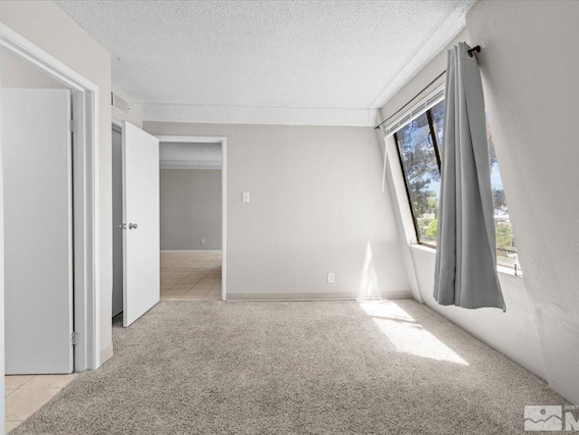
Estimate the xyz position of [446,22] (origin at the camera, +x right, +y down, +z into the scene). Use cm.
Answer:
(101, -125, 209)

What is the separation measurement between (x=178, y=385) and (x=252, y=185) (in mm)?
2407

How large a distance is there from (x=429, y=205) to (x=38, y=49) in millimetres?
3308

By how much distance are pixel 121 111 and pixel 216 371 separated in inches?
104

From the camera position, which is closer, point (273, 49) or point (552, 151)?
point (552, 151)

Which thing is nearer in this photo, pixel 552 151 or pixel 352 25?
pixel 552 151

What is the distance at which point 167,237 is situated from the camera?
29.9ft

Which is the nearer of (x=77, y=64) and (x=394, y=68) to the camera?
(x=77, y=64)

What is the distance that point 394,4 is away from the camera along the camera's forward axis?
192 centimetres

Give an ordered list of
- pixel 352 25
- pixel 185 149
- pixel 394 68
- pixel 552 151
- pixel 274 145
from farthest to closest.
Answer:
1. pixel 185 149
2. pixel 274 145
3. pixel 394 68
4. pixel 352 25
5. pixel 552 151

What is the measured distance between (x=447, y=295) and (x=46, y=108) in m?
2.84

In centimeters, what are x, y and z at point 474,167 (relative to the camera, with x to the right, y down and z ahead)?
(107, -29, 188)

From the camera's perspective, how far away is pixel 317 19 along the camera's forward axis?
2.08 m

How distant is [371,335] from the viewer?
9.36 feet

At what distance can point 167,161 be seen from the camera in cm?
878

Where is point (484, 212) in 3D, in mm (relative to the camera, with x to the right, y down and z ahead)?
(1112, -29, 1844)

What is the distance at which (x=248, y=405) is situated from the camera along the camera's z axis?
72.6 inches

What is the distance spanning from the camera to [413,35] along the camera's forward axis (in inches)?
88.4

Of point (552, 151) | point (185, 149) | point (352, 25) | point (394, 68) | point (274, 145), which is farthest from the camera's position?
point (185, 149)

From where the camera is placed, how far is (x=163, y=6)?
2.00m

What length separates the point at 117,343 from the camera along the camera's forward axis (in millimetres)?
2775

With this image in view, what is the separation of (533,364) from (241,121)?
11.6 feet

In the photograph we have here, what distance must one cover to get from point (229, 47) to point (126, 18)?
0.66m
